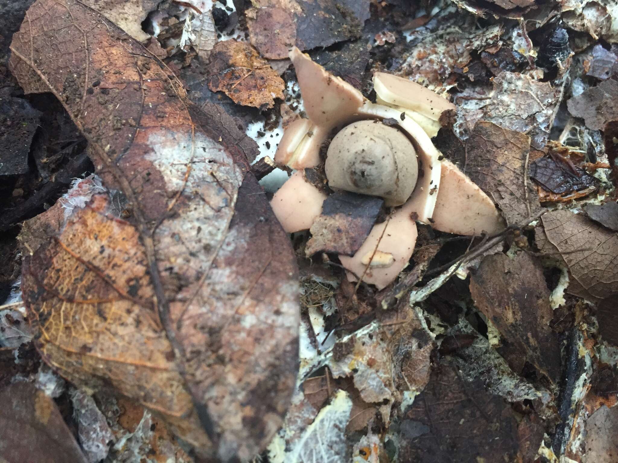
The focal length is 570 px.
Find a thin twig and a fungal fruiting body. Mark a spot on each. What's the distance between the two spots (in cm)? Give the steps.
Thin twig: at (488, 243), depth ≈ 16.5 cm
Fungal fruiting body: at (377, 166), depth ≈ 15.5 cm
Offset across the image ≈ 3.9 cm
Depth offset = 16.5 - 15.5 = 1.0 cm
Straight-line distance = √(offset across the image² + depth offset²) = √(3.9² + 1.0²) = 4.0 cm
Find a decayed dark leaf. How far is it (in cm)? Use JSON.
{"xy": [518, 310], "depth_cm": 16.4}
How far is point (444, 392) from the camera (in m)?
0.16
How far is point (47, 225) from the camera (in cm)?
15.4
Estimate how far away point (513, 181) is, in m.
0.17
